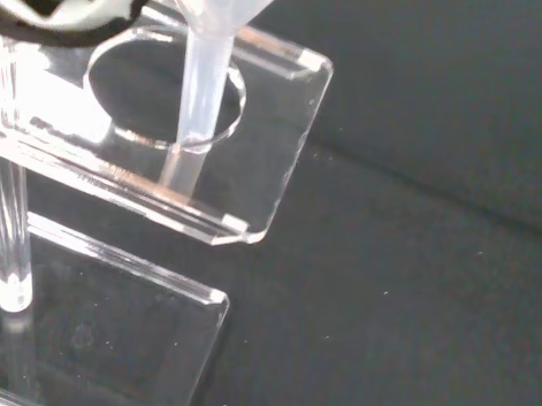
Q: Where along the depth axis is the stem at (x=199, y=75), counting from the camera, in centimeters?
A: Roughly 18.8 cm
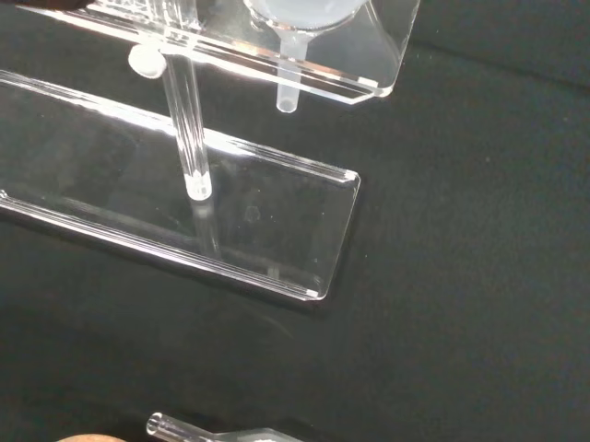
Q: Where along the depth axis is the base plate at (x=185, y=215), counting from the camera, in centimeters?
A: Roughly 36.6 cm
